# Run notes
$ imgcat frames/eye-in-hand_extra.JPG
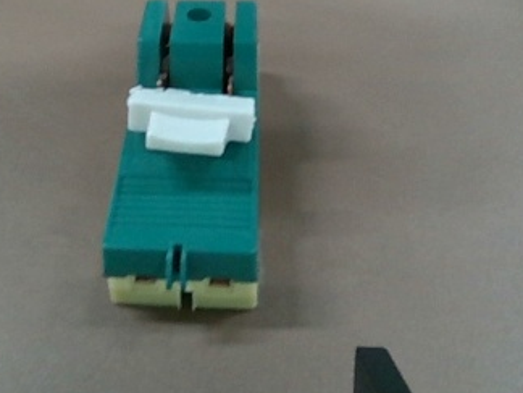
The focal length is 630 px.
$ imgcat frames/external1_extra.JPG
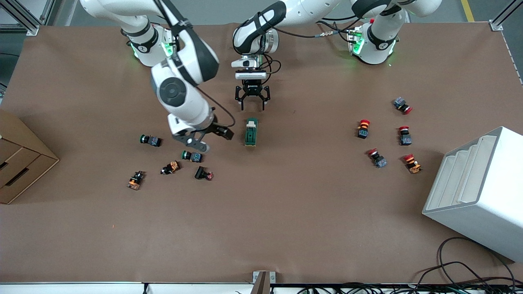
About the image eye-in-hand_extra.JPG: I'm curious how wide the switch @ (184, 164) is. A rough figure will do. 43 mm
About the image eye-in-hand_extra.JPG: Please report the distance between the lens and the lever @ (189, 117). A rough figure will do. 188 mm
